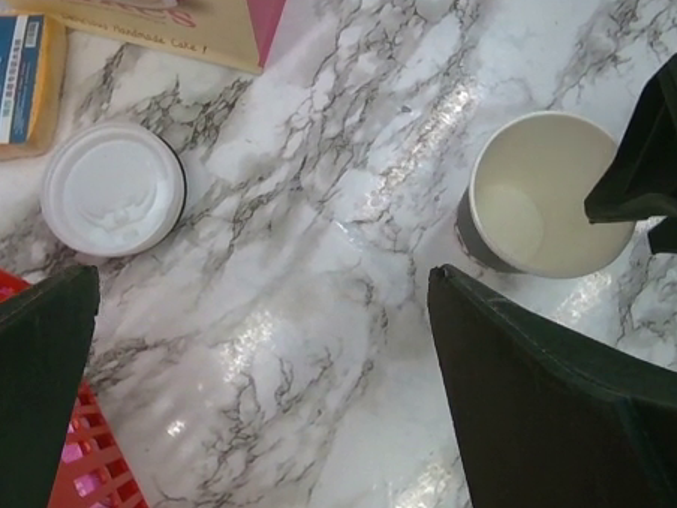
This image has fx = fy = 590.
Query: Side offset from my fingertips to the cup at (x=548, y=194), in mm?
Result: Right by 173 millimeters
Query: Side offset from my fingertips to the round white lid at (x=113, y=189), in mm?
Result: Left by 111 millimeters
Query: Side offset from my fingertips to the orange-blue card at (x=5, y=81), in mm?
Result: Left by 198 millimeters
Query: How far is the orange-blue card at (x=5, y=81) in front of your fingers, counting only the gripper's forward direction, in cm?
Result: Around 25.9 centimeters
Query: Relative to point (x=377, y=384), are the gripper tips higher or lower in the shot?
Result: Higher
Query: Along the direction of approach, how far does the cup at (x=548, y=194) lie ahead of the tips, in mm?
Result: Around 158 millimeters
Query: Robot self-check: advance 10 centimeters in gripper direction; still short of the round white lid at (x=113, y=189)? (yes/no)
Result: Yes
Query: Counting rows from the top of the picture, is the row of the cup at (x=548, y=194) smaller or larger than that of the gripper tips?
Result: Smaller
